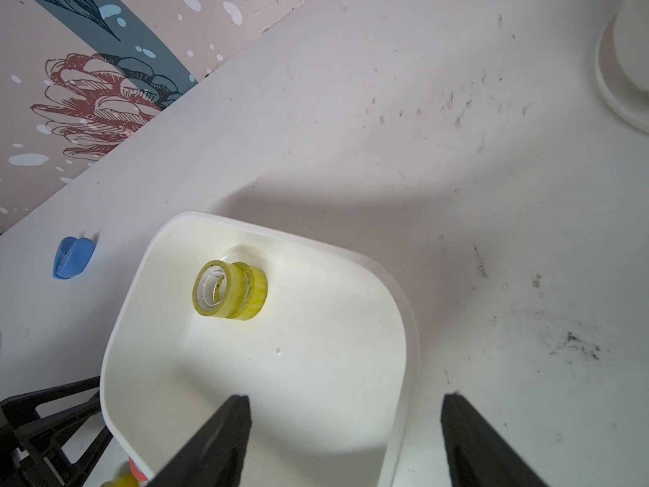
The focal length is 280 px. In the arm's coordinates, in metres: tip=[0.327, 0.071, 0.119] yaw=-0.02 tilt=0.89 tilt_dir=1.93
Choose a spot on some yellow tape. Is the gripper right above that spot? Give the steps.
Yellow tape: at (123, 486)
Spot straight below the gripper: (412, 382)
Offset right in the image: about -0.272 m
Offset up in the image: about -0.094 m
Image right, in the arm's axes = (cos(yaw), sin(yaw)) = (cos(-0.02), sin(-0.02)) = (1.000, -0.020)
Image up, in the arm's axes = (-sin(yaw), cos(yaw)) = (0.020, 1.000)
Move = offset right * image right + offset up * image up = -0.272 * (1.000, -0.020) + (-0.094) * (0.020, 1.000) = (-0.274, -0.089) m
New position = tip + move = (0.327, 0.071) + (-0.274, -0.089) = (0.053, -0.018) m
Distance to move = sqrt((-0.274)^2 + (-0.089)^2) = 0.288 m
Lined up (within 0.02 m)? 0.288 >= 0.02, so no
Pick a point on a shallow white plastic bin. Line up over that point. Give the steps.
Shallow white plastic bin: at (321, 359)
Spot straight below the gripper: (412, 382)
Offset right in the image: about -0.070 m
Offset up in the image: about 0.013 m
Image right, in the arm's axes = (cos(yaw), sin(yaw)) = (cos(-0.02), sin(-0.02)) = (1.000, -0.020)
Image up, in the arm's axes = (-sin(yaw), cos(yaw)) = (0.020, 1.000)
Move = offset right * image right + offset up * image up = -0.070 * (1.000, -0.020) + 0.013 * (0.020, 1.000) = (-0.070, 0.014) m
New position = tip + move = (0.327, 0.071) + (-0.070, 0.014) = (0.257, 0.085) m
Distance to move = sqrt((-0.070)^2 + 0.014^2) = 0.071 m
Lined up to begin with (within 0.02 m)? 0.071 >= 0.02, so no
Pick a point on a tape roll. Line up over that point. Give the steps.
Tape roll: at (251, 305)
Spot straight below the gripper: (412, 382)
Offset right in the image: about -0.134 m
Offset up in the image: about 0.053 m
Image right, in the arm's axes = (cos(yaw), sin(yaw)) = (cos(-0.02), sin(-0.02)) = (1.000, -0.020)
Image up, in the arm's axes = (-sin(yaw), cos(yaw)) = (0.020, 1.000)
Move = offset right * image right + offset up * image up = -0.134 * (1.000, -0.020) + 0.053 * (0.020, 1.000) = (-0.133, 0.056) m
New position = tip + move = (0.327, 0.071) + (-0.133, 0.056) = (0.194, 0.127) m
Distance to move = sqrt((-0.133)^2 + 0.056^2) = 0.144 m
Lined up to begin with (within 0.02 m)? 0.144 >= 0.02, so no
